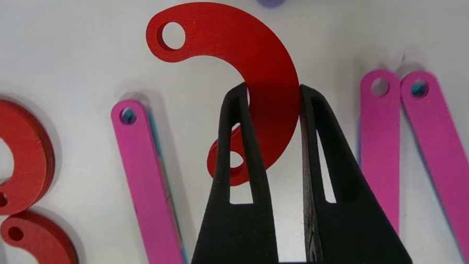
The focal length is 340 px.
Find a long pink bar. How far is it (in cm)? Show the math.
Position in the image: (135, 138)
Opposite edges: (133, 202), (168, 193)
Size in pixels = sqrt((168 - 133)^2 + (202 - 193)^2) = 36 px
Actual size ≈ 2.1 cm
Depth = focal length * actual size / size in pixels = 340 * 2.1 / 36 = 19.8 cm
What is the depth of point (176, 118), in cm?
19.5
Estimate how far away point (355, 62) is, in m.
0.18
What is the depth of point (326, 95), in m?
0.19
